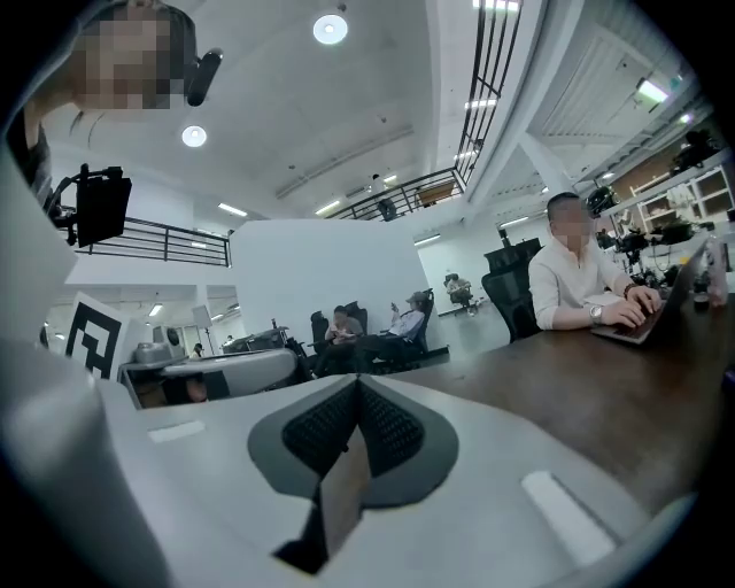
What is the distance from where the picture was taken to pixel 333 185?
586.1 cm

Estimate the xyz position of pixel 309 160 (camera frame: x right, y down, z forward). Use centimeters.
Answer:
(-175.6, -409.8, 457.3)

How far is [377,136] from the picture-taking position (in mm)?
4241

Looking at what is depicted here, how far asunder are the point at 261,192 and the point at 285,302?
4.938 metres

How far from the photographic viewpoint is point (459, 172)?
344.2cm

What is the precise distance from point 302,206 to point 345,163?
2.567m

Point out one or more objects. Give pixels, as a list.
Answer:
- pen holder [343,488]

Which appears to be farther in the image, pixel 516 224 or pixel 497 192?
pixel 516 224

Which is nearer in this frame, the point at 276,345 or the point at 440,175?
the point at 276,345

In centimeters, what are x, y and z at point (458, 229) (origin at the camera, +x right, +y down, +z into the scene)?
(264.2, -172.8, 440.8)

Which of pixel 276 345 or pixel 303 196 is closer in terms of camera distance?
pixel 276 345

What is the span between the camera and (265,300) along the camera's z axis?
2.973 meters

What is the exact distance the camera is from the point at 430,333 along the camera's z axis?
234.1cm

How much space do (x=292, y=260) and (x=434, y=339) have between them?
8.704 feet

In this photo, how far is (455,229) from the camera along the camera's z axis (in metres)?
4.433

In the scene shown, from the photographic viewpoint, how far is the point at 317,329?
268.1 cm

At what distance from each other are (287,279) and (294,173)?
4359mm

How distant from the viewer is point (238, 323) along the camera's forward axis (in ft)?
17.187
